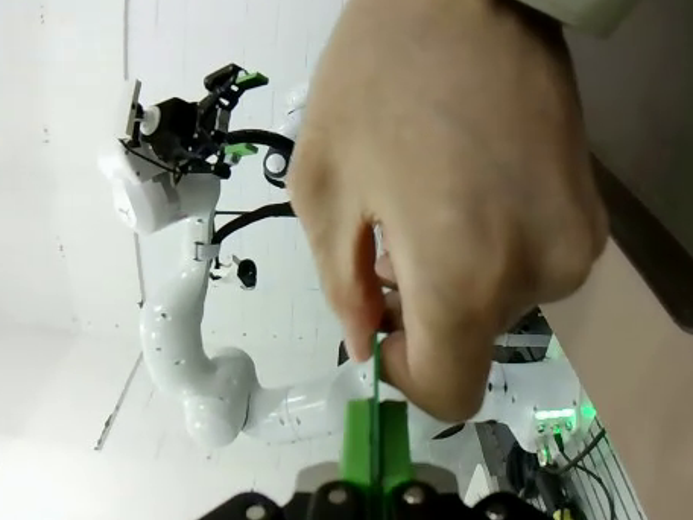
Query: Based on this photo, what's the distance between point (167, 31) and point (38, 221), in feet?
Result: Straight-line distance, point (167, 31) to point (38, 221): 5.4 ft.
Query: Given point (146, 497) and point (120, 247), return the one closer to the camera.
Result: Comparing how far point (146, 497) and point (120, 247) are from the camera, the nearer is point (146, 497).
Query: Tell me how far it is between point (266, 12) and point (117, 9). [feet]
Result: The segment joining point (266, 12) and point (117, 9) has a length of 2.9 ft.
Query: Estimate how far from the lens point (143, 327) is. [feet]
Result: The camera sees point (143, 327) at a depth of 2.9 ft.
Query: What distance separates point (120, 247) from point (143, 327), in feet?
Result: Point (120, 247) and point (143, 327) are 9.6 ft apart.
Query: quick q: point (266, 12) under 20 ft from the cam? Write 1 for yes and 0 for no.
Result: 1
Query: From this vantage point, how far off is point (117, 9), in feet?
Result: The depth of point (117, 9) is 9.0 ft.
